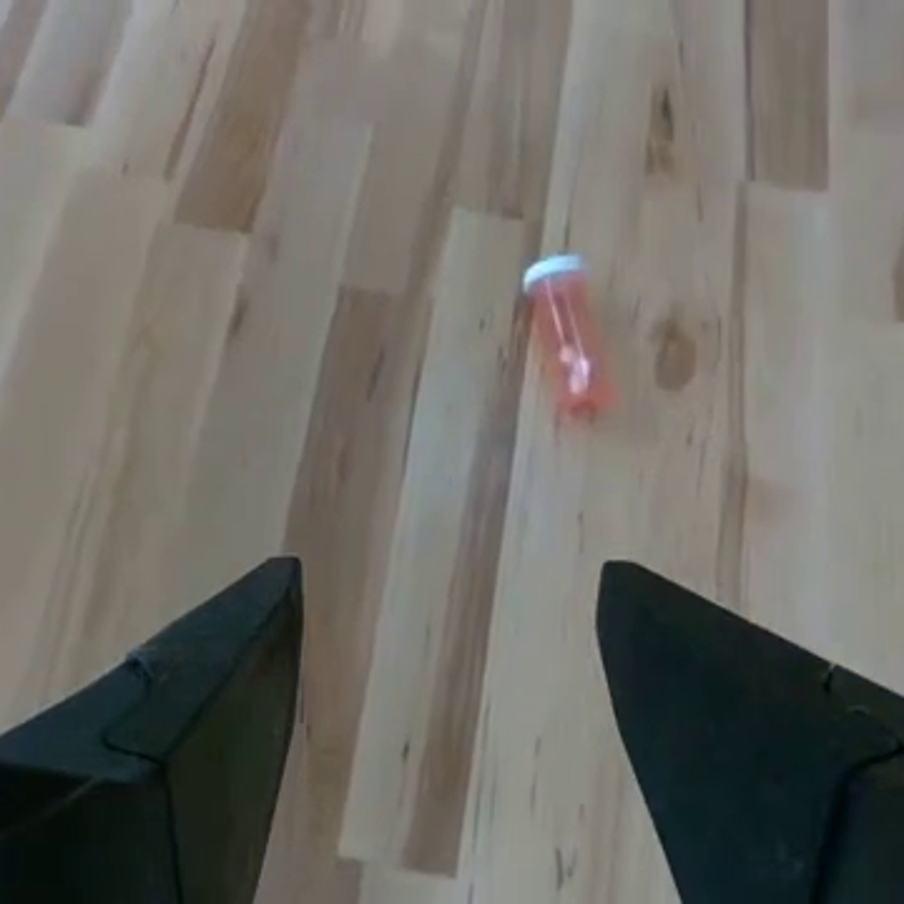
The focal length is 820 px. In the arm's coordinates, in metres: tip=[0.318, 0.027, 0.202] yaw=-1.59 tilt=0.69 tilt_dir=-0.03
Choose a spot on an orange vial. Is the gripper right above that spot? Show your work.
Orange vial: pixel (556, 279)
Spot straight below the gripper: (416, 697)
Gap right in the picture ≈ 0.060 m
Gap up in the picture ≈ 0.167 m
Picture right, in the arm's axes = (cos(yaw), sin(yaw)) = (cos(-1.59), sin(-1.59)) = (-0.019, -1.000)
Picture up, in the arm's axes = (-sin(yaw), cos(yaw)) = (1.000, -0.019)
Move = gap right * picture right + gap up * picture up = 0.060 * (-0.019, -1.000) + 0.167 * (1.000, -0.019) = (0.166, -0.063) m
Target = tip + move = (0.318, 0.027) + (0.166, -0.063) = (0.484, -0.036) m
Length of the move = sqrt(0.166^2 + (-0.063)^2) = 0.178 m
Lined up (within 0.02 m)? 0.178 >= 0.02, so no
